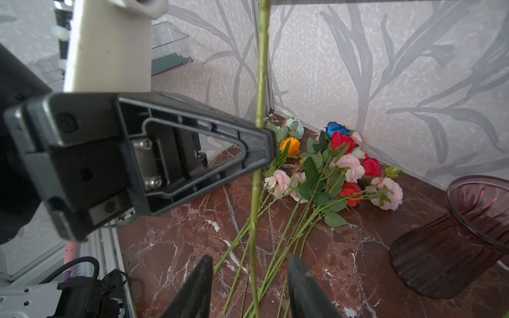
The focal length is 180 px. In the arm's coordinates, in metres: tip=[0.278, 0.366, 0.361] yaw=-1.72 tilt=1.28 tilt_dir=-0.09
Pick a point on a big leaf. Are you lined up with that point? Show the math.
Big leaf: at (334, 221)
Going straight down, the gripper lands: below the image
Error right in the image: about 0.152 m
Error up in the image: about 0.186 m
Image right, in the arm's axes = (cos(yaw), sin(yaw)) = (cos(-1.72), sin(-1.72)) = (-0.149, -0.989)
Image up, in the arm's axes = (-sin(yaw), cos(yaw)) = (0.989, -0.149)
Move = error right * image right + error up * image up = 0.152 * (-0.149, -0.989) + 0.186 * (0.989, -0.149) = (0.161, -0.178) m
Goal = tip + move = (0.278, 0.366) + (0.161, -0.178) = (0.439, 0.188) m
Distance to move = sqrt(0.161^2 + (-0.178)^2) = 0.240 m
Lined up (within 0.02 m)? 0.240 >= 0.02, so no
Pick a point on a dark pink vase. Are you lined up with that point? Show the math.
Dark pink vase: at (442, 254)
Going straight down, the gripper lands: below the image
Error right in the image: about 0.246 m
Error up in the image: about 0.064 m
Image right, in the arm's axes = (cos(yaw), sin(yaw)) = (cos(-1.72), sin(-1.72)) = (-0.149, -0.989)
Image up, in the arm's axes = (-sin(yaw), cos(yaw)) = (0.989, -0.149)
Move = error right * image right + error up * image up = 0.246 * (-0.149, -0.989) + 0.064 * (0.989, -0.149) = (0.027, -0.253) m
Goal = tip + move = (0.278, 0.366) + (0.027, -0.253) = (0.305, 0.113) m
Distance to move = sqrt(0.027^2 + (-0.253)^2) = 0.254 m
Lined up (within 0.02 m)? 0.254 >= 0.02, so no
